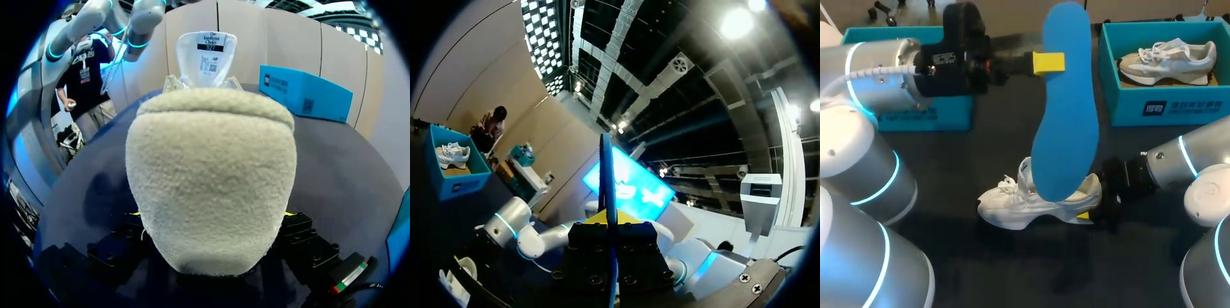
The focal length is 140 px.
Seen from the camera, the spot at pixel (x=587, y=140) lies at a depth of 2.3 m.
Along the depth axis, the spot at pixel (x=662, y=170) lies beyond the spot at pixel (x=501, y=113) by 5.6 m.
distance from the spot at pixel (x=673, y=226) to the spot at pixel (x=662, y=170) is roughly 5.0 m
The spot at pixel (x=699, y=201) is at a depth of 6.0 m.
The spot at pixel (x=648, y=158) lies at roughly 7.1 m from the camera.
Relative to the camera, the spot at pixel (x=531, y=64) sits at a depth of 1.6 m.
